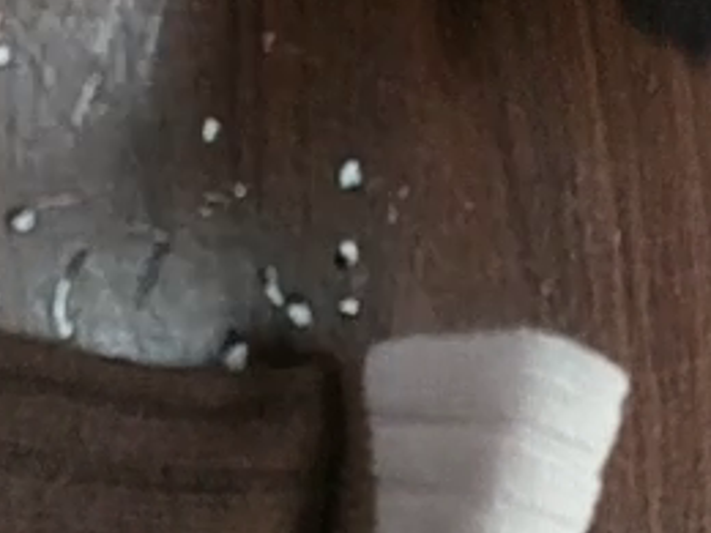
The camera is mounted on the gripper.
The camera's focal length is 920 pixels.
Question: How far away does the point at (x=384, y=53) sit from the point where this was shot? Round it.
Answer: Close to 11 cm.

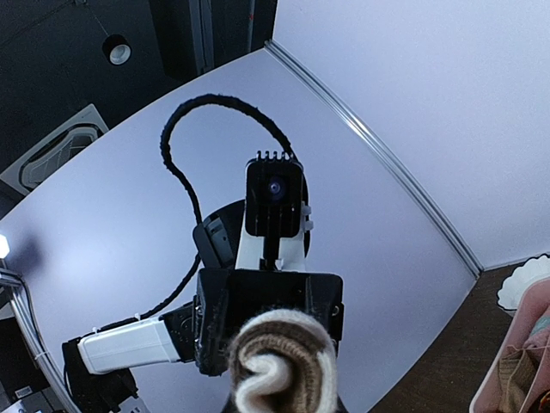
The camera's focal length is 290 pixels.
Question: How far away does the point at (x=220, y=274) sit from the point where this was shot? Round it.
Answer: Close to 17 cm.

